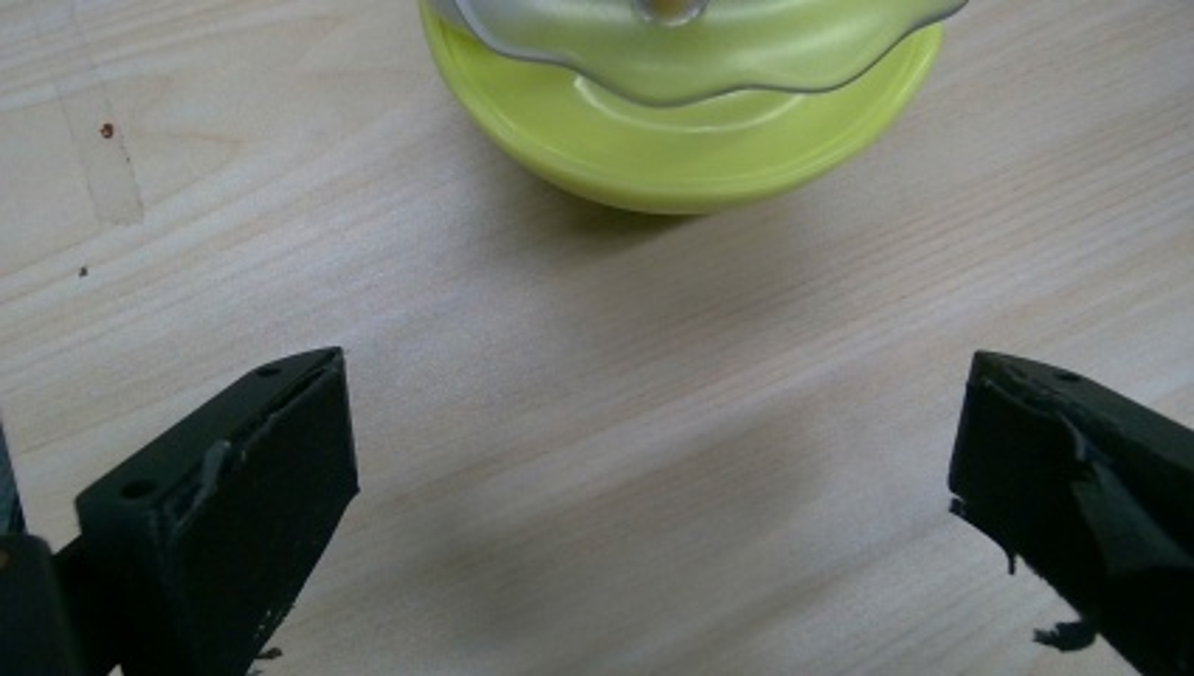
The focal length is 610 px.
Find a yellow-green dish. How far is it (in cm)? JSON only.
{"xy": [699, 159], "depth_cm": 9.2}
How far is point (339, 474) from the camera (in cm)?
8.8
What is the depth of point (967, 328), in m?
0.130
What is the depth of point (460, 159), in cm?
13.5
